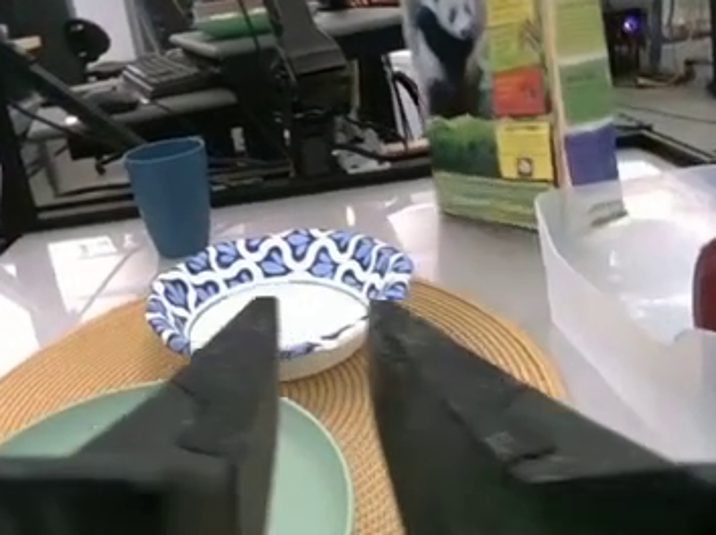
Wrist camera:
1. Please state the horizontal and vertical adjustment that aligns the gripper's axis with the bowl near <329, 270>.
right: 37 millimetres, then down: 158 millimetres
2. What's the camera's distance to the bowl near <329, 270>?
roughly 499 millimetres
